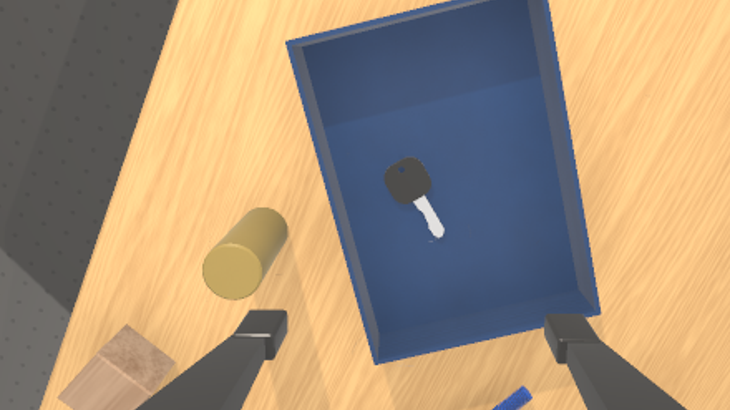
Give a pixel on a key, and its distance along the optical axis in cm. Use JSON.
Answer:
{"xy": [413, 188], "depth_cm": 32.3}

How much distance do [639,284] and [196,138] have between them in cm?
26.9

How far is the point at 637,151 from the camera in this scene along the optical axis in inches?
12.54

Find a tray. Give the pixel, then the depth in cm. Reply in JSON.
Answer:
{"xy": [475, 158], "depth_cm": 32.1}

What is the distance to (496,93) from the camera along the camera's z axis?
31.2cm

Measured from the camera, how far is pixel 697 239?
0.33 m

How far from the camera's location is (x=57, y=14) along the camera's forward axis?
92.5 cm

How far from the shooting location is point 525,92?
1.020 ft

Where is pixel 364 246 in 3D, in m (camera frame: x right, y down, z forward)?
(0.000, 0.024, 0.337)

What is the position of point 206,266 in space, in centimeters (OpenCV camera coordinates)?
(-7.2, 2.8, 27.4)

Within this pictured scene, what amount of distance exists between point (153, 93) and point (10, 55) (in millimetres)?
774

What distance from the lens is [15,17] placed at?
93.0cm

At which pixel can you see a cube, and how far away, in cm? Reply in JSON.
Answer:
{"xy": [116, 379], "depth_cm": 32.7}

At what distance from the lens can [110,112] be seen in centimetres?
95.8

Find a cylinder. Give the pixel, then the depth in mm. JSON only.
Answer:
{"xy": [244, 254], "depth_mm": 271}

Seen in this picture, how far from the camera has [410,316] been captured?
0.35 m
